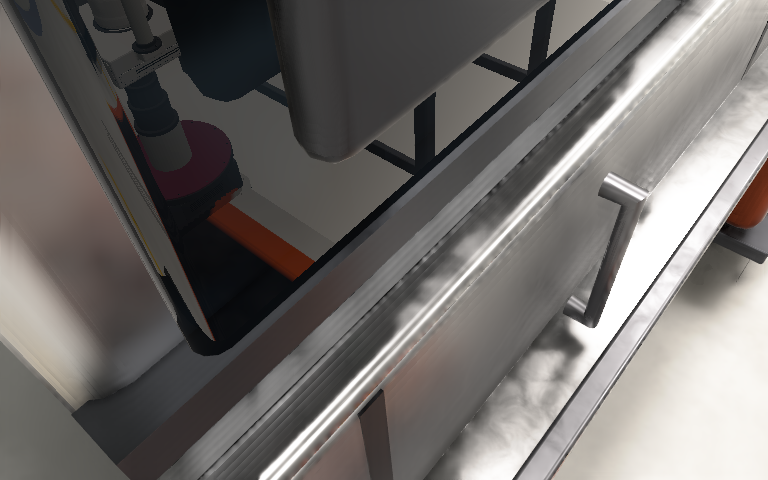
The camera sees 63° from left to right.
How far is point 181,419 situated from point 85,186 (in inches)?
8.56

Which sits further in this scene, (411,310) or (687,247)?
(687,247)

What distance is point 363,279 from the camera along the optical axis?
2.122ft

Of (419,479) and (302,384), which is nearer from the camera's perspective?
(302,384)

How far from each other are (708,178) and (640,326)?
1.719ft

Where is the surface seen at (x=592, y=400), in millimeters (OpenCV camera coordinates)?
(370, 285, 1106)

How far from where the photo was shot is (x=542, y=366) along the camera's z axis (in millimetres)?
1198

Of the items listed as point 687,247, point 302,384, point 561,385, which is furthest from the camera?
point 687,247

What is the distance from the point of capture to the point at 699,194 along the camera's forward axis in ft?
4.822

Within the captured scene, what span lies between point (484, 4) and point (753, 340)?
2111mm

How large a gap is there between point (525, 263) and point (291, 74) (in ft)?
2.074

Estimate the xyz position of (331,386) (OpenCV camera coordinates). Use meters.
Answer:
(-0.056, 0.156, 0.664)

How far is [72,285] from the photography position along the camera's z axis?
0.425m

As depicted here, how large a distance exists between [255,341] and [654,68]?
80.3 cm

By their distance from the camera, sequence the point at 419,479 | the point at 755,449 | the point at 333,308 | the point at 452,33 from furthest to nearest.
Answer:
the point at 755,449 → the point at 419,479 → the point at 333,308 → the point at 452,33

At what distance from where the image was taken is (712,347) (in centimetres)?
209.9

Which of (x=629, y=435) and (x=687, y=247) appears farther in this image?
(x=629, y=435)

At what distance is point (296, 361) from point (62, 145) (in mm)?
411

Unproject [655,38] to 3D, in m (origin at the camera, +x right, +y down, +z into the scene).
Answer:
(0.460, -0.342, 1.056)

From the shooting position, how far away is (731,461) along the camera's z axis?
1.850m

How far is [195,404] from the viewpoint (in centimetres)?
51.8

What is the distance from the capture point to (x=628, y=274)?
1329 millimetres

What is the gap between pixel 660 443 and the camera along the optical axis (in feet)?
6.220
